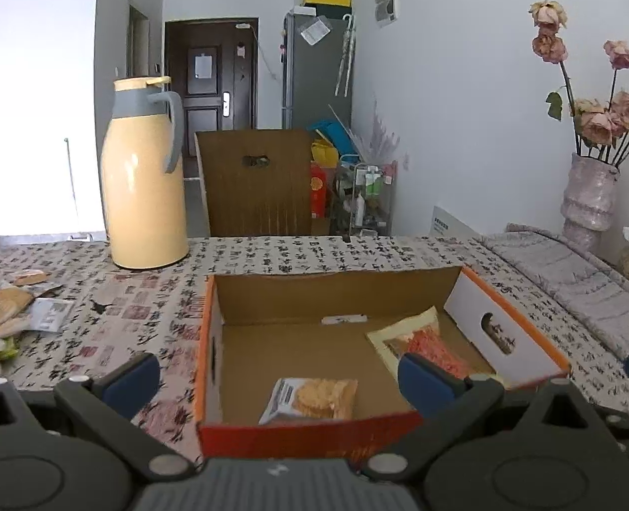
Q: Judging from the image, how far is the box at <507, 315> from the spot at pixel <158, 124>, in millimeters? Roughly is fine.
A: 545 millimeters
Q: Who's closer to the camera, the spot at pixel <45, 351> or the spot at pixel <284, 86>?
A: The spot at pixel <45, 351>
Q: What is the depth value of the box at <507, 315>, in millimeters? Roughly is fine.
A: 382 millimeters
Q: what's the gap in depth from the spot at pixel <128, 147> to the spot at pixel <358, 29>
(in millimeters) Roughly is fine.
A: 2117 millimeters
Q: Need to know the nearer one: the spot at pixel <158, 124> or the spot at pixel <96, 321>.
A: The spot at pixel <96, 321>
